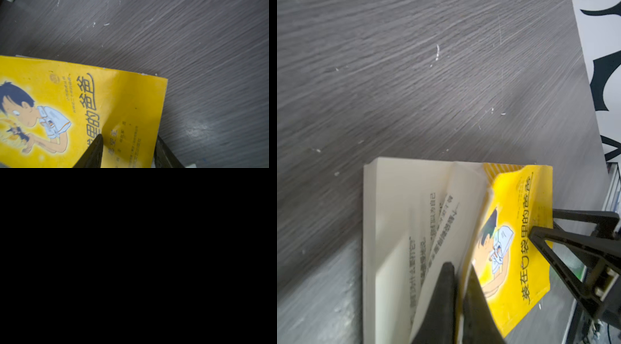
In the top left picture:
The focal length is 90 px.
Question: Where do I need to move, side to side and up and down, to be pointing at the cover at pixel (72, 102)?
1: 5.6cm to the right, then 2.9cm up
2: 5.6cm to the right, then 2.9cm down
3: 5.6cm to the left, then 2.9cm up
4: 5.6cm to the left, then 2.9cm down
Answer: 3

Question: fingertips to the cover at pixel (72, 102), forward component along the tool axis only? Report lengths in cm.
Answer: 1.8cm

